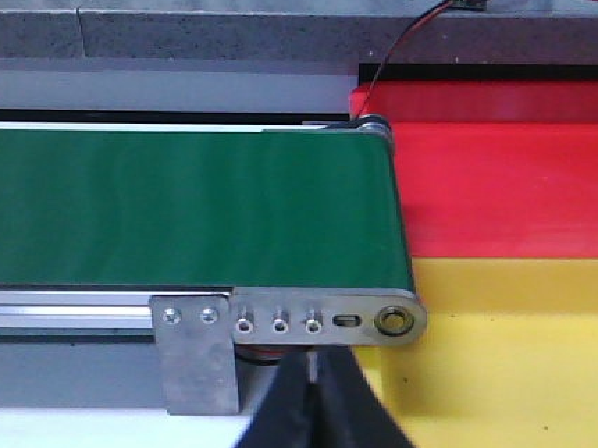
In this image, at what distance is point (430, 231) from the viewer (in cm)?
44.0

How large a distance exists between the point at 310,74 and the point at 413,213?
17.3 centimetres

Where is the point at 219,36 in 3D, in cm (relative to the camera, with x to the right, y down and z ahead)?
(-6.3, -14.7, 53.8)

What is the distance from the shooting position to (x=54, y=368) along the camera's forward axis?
0.349 m

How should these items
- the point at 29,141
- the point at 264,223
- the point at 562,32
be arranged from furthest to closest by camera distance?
the point at 562,32 > the point at 29,141 > the point at 264,223

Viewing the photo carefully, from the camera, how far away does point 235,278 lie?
0.954ft

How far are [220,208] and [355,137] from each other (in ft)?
0.342

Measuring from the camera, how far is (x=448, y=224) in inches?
17.60

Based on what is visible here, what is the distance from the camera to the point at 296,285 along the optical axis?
0.941 ft

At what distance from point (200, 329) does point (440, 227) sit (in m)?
0.208

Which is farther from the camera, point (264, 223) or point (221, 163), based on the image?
point (221, 163)

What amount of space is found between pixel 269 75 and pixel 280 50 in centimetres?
3.2

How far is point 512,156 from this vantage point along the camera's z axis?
1.730ft

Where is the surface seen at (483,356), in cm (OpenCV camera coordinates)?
(9.3, 6.7, 34.5)

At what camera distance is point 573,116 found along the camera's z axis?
570 millimetres

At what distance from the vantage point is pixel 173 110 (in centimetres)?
59.4

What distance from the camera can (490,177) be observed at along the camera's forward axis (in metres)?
0.501

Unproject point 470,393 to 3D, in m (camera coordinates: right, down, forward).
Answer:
(0.081, 0.080, 0.325)

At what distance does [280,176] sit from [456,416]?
15.0 cm

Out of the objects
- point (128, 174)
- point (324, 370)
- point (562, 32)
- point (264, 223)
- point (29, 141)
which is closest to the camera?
point (324, 370)

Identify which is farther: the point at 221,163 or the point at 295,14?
the point at 295,14

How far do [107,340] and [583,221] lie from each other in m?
0.306

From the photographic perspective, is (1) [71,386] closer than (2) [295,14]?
Yes
